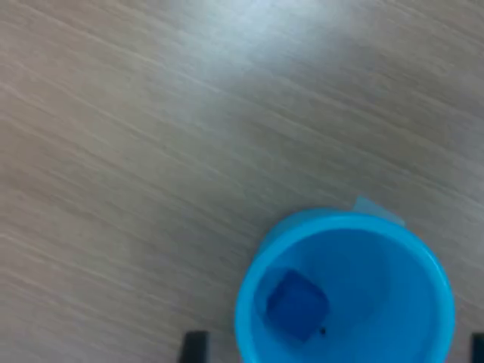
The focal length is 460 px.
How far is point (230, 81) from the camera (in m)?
0.27
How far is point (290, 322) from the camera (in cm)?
26.5
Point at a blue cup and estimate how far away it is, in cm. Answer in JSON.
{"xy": [393, 302], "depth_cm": 26.1}
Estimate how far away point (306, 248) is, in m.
0.28
